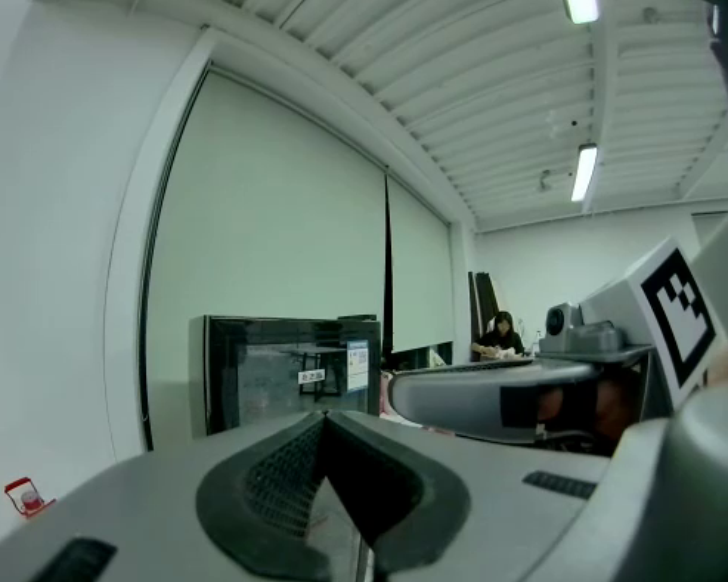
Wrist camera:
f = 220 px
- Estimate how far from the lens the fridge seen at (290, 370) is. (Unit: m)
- 0.385 m
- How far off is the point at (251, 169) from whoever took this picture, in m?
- 1.063 m
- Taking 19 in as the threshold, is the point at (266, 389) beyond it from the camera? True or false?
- false
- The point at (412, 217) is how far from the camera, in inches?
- 101.8 in
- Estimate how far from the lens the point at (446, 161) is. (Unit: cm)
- 258.3 cm
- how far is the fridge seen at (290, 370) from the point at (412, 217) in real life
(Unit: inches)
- 99.4 in
